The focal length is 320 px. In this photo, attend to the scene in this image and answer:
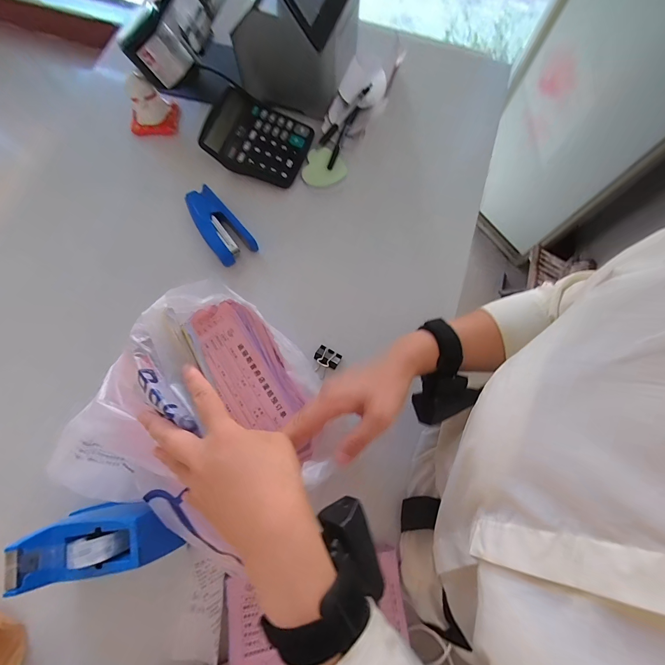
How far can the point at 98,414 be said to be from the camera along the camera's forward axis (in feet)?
0.982

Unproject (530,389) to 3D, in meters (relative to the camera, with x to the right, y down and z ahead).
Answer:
(0.131, 0.038, 0.215)

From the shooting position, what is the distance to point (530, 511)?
0.614ft

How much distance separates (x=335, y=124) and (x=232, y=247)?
260mm

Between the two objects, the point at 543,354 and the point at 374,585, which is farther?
the point at 374,585

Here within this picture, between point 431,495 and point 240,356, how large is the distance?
26.8 centimetres

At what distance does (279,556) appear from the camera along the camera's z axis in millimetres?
197

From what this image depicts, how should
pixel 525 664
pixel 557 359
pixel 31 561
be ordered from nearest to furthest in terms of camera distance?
pixel 525 664
pixel 557 359
pixel 31 561

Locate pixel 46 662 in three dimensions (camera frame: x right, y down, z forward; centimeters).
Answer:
(-29.8, 34.4, 33.8)

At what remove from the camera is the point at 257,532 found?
0.660ft

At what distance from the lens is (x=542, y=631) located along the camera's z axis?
164mm

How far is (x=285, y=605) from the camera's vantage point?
0.632 feet

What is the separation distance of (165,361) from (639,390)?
1.087 feet

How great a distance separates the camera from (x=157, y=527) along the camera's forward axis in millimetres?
304

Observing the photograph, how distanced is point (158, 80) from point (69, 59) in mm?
2226

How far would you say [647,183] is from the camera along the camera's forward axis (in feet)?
3.501

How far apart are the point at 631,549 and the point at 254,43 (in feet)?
2.057

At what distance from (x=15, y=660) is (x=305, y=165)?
2.237 feet

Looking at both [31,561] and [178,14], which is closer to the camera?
[31,561]

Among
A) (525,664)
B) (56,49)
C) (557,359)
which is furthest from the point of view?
(56,49)

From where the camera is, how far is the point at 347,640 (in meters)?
0.186

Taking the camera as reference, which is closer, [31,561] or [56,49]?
[31,561]

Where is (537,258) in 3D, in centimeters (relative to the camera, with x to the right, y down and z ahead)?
(74.0, -26.7, 117.3)
